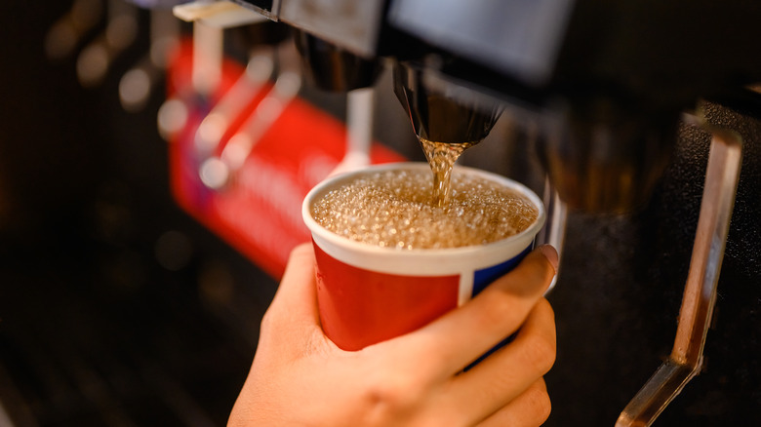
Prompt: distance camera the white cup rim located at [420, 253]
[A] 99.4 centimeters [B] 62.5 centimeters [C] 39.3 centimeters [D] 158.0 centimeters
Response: C

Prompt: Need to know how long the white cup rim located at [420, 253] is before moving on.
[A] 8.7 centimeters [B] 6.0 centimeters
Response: A

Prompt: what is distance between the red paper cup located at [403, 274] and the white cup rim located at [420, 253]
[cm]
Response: 1.3 centimeters

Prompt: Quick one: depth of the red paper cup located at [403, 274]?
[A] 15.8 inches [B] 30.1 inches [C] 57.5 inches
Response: A

